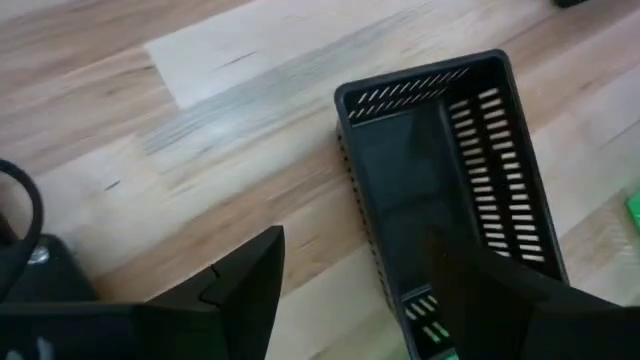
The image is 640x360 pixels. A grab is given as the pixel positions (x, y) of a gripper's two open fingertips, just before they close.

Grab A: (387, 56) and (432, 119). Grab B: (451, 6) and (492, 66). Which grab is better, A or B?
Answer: A

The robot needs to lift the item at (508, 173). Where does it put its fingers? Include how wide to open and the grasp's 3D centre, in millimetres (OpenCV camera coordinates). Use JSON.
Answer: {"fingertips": [[413, 128], [449, 40]], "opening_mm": 68, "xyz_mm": [73, -67, 216]}

